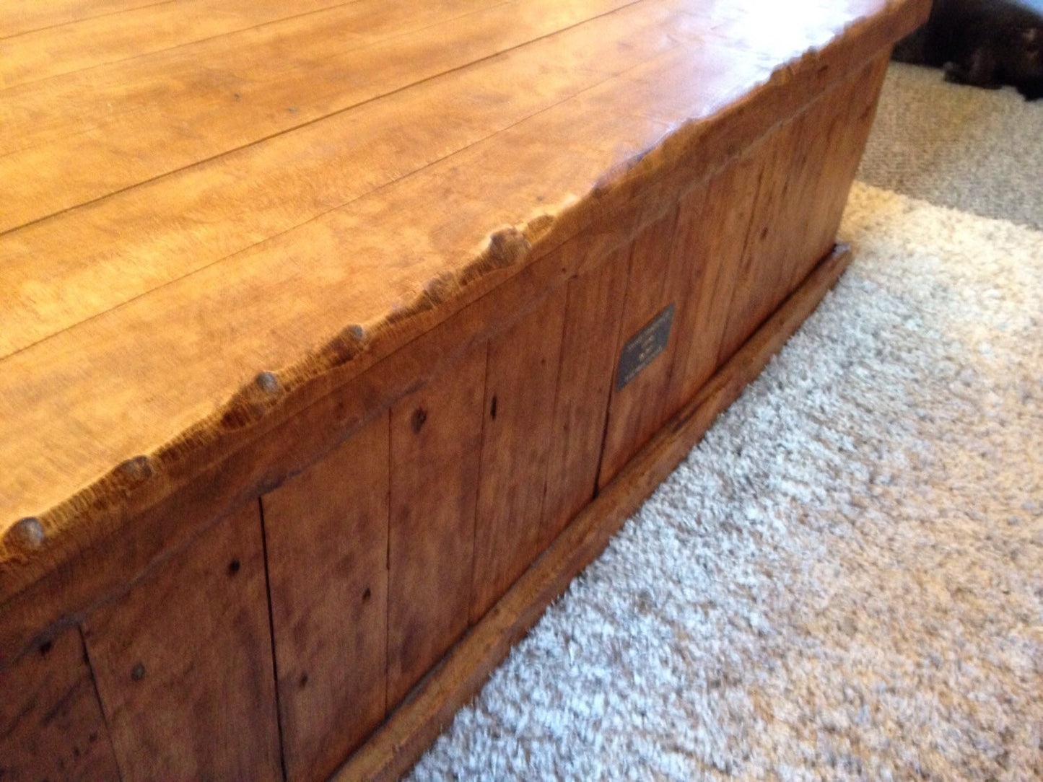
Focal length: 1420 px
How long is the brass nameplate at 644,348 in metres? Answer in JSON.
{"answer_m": 0.10}
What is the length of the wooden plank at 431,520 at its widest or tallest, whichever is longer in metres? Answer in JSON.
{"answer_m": 0.27}
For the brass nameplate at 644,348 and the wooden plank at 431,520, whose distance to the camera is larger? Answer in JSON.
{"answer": "brass nameplate"}
